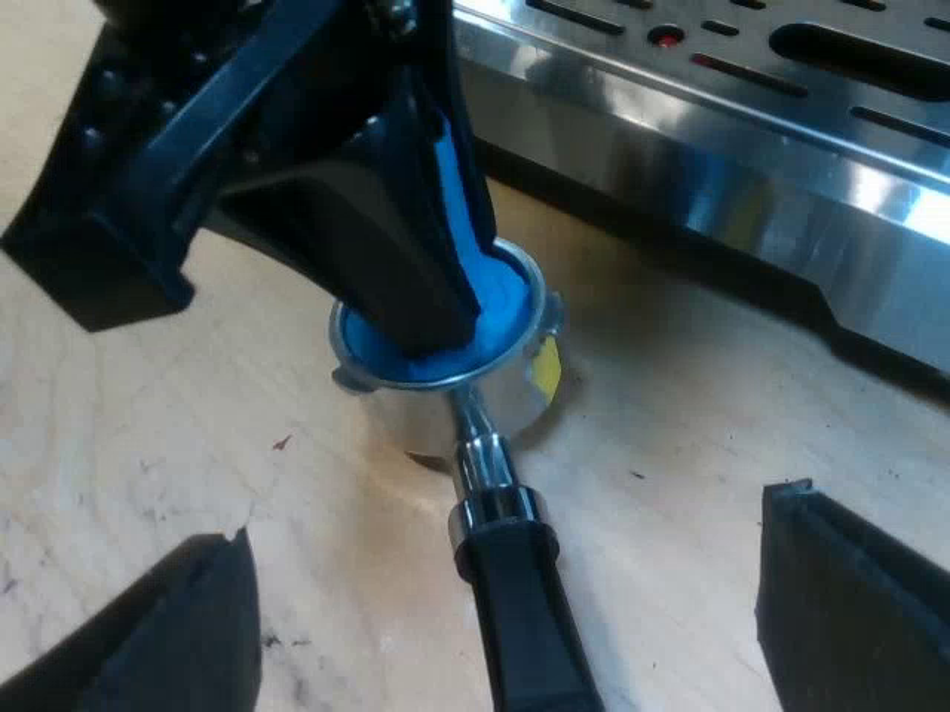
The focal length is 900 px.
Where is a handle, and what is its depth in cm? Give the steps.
Location: (539, 671)
Opposite edges: (482, 635), (569, 611)
Span in the image = √((569 - 482)² + (635 - 611)²) = 90 px
Physical span ≈ 2.0 cm
Distance from the camera = focal length × physical span / span in the image = 900 × 2.0 / 90 = 20.0 cm
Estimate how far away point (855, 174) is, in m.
0.23
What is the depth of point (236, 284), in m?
0.31
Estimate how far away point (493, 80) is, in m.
0.28
